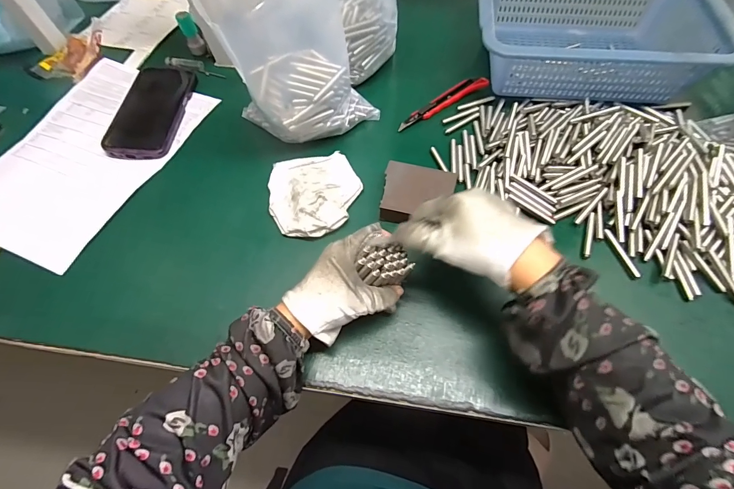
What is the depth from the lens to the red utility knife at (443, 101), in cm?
51.1
